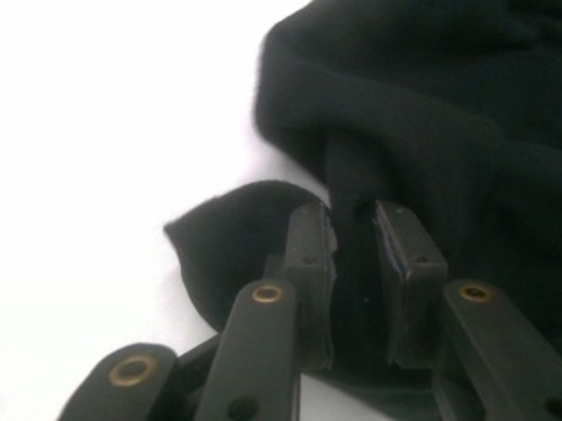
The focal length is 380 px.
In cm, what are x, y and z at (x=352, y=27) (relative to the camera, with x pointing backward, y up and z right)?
(-16.8, 8.2, 3.2)

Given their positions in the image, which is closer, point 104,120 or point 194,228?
point 194,228

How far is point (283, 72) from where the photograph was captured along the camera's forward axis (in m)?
0.137

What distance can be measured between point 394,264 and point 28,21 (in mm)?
208

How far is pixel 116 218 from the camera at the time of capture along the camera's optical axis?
0.155 meters

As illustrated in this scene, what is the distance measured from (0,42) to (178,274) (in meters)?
0.139

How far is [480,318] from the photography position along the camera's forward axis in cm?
6.0

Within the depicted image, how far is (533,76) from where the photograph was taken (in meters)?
0.180

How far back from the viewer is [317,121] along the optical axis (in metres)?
0.125

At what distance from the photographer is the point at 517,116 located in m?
0.172

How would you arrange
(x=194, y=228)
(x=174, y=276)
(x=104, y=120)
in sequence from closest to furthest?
(x=194, y=228) < (x=174, y=276) < (x=104, y=120)

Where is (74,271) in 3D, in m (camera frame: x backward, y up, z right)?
(-0.146, -0.022, -0.075)

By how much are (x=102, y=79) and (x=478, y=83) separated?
0.178 m

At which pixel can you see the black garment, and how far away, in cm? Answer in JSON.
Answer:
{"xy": [468, 132], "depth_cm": 12.0}

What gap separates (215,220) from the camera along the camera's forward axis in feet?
0.379

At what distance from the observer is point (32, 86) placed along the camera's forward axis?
177 mm

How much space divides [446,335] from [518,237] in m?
0.081

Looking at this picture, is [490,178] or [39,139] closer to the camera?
[490,178]
